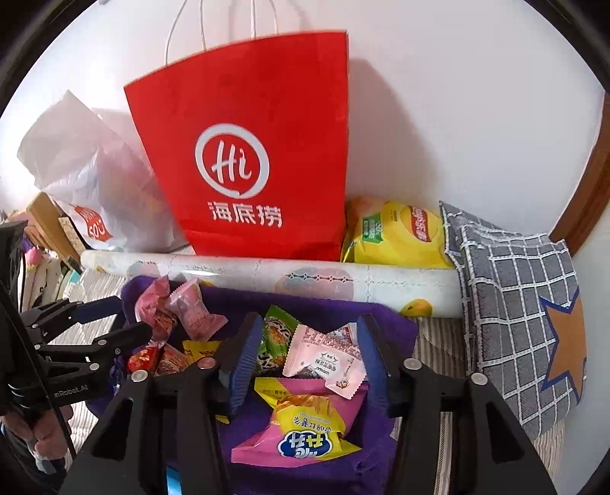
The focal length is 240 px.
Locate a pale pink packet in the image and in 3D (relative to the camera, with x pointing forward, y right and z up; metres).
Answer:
[328,358], at (0.191, 0.016, -0.086)

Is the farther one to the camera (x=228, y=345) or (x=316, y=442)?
(x=316, y=442)

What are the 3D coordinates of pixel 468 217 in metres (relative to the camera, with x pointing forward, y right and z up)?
(0.292, 0.239, 0.062)

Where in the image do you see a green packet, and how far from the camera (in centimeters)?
[276,335], 20.6 centimeters

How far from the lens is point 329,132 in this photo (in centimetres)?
16.5

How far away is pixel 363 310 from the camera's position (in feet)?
0.77

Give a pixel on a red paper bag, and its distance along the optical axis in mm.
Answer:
(248, 160), 201 mm

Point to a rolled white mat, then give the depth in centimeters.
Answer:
(305, 282), 24.9 centimeters

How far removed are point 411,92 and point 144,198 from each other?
1.259 ft

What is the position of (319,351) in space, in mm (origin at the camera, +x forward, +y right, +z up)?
(196, 9, -81)

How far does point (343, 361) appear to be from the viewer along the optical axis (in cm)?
19.0

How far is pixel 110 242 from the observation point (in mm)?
284

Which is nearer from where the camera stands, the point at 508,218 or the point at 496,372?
the point at 496,372

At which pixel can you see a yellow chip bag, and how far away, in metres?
[397,236], 0.284 metres

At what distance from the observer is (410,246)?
28.0cm

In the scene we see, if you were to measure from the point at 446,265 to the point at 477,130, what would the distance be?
19.2 cm

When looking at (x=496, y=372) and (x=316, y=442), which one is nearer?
(x=316, y=442)

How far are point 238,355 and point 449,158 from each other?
33.5 cm

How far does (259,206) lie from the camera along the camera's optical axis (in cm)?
24.3

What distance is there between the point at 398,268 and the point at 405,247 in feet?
0.13

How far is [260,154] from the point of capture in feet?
0.64

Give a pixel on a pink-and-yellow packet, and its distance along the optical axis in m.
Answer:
(305, 427), 0.135 m

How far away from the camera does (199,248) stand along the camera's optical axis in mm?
324
